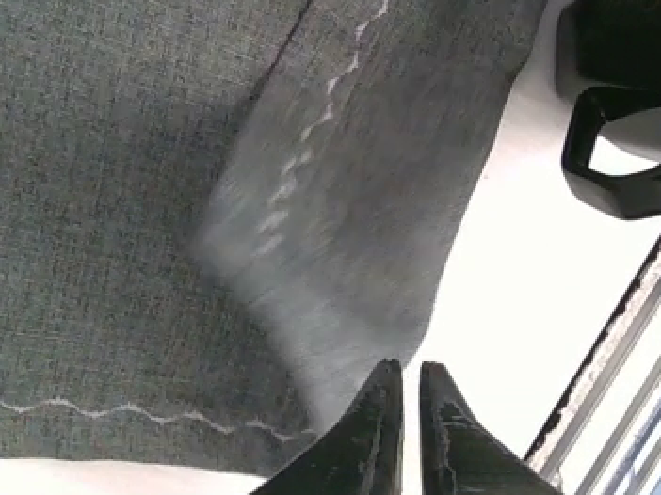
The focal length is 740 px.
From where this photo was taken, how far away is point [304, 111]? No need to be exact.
25cm.
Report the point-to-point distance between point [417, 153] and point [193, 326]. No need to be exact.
10cm.
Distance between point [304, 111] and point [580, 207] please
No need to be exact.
14cm.
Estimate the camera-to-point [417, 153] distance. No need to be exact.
27cm.
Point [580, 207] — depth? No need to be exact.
31cm.
